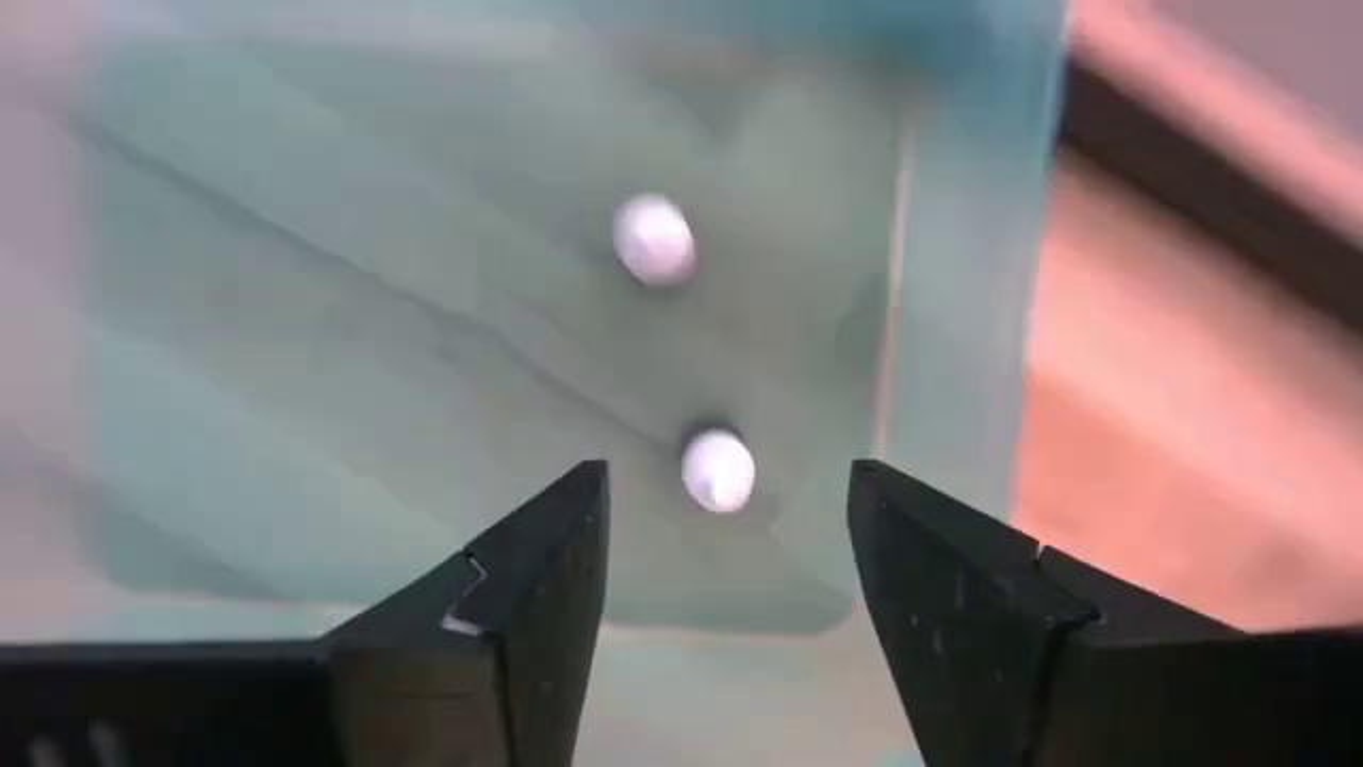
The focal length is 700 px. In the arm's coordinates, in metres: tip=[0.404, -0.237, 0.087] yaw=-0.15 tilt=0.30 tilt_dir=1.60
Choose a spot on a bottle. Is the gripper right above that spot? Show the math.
Bottle: at (714, 469)
Going straight down, the gripper lands at: (735, 433)
Offset right in the image ≈ -0.006 m
Offset up in the image ≈ -0.008 m
Image right, in the arm's axes = (cos(yaw), sin(yaw)) = (cos(-0.15), sin(-0.15)) = (0.989, -0.149)
Image up, in the arm's axes = (-sin(yaw), cos(yaw)) = (0.149, 0.989)
Move = offset right · image right + offset up · image up = -0.006 · (0.989, -0.149) + (-0.008) · (0.149, 0.989) = (-0.007, -0.007) m
New position = tip + move = (0.404, -0.237) + (-0.007, -0.007) = (0.397, -0.244) m
Distance to move = √((-0.007)² + (-0.007)²) = 0.010 m
Lined up (within 0.02 m)? 0.010 < 0.02, so yes
